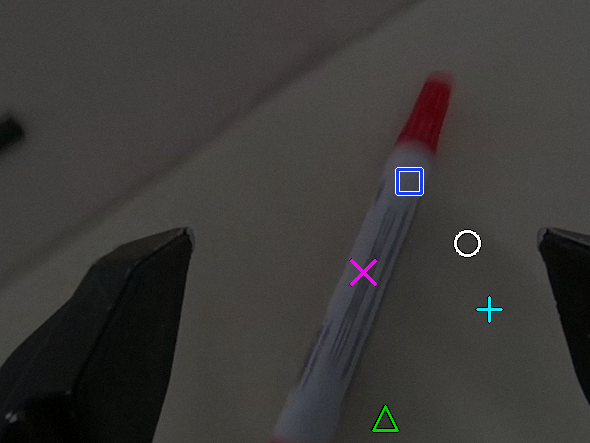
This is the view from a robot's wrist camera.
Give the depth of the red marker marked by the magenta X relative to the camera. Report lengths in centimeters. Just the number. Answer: 14.8
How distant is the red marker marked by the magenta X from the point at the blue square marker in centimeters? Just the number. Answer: 3.4
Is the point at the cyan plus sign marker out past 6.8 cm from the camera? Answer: Yep.
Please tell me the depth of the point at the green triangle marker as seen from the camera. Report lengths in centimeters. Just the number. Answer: 13.3
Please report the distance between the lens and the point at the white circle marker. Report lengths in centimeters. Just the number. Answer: 15.0
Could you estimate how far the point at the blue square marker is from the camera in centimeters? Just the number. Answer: 16.1
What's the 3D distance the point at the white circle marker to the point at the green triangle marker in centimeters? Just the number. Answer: 5.4
